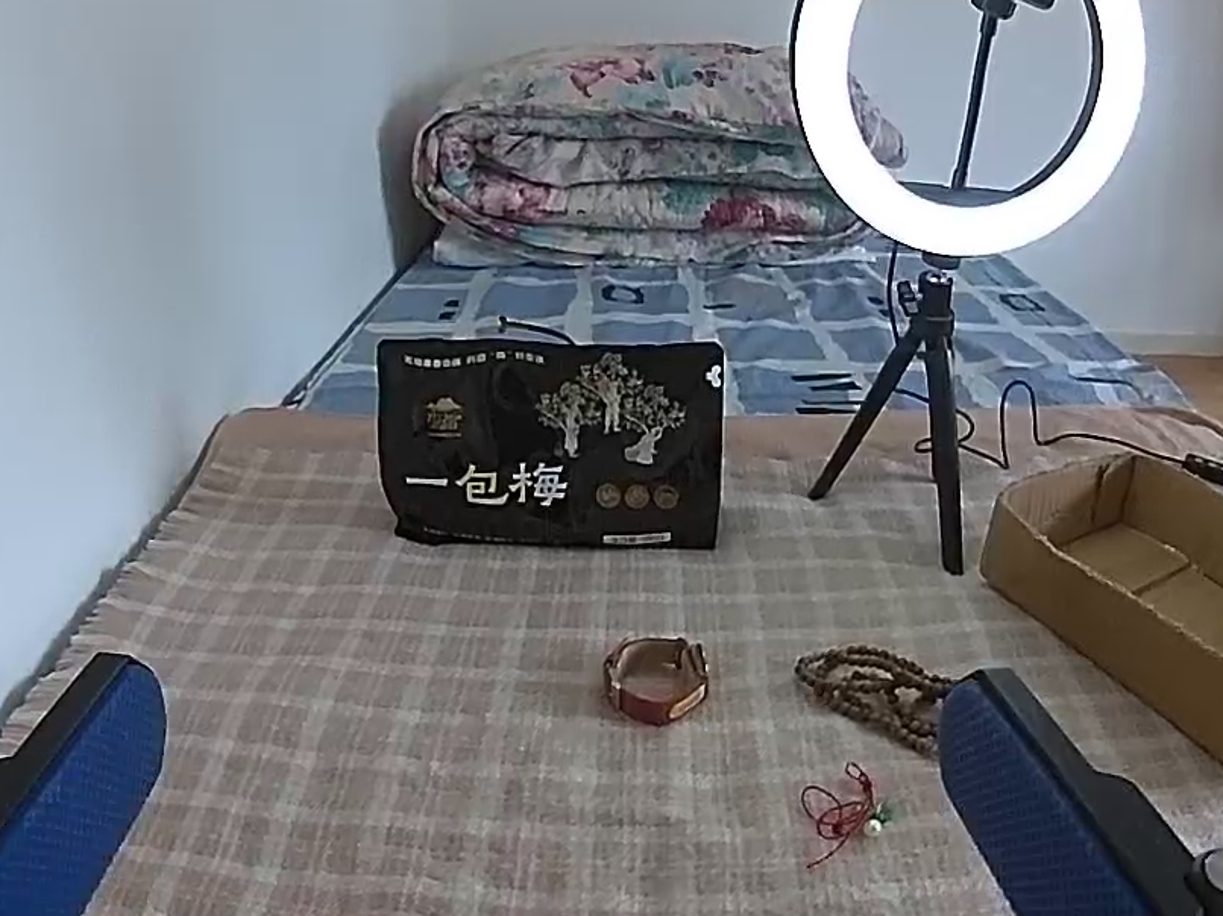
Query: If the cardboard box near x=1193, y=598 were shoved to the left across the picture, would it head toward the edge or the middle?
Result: The middle.
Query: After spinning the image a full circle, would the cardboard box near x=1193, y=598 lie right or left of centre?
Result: Right.
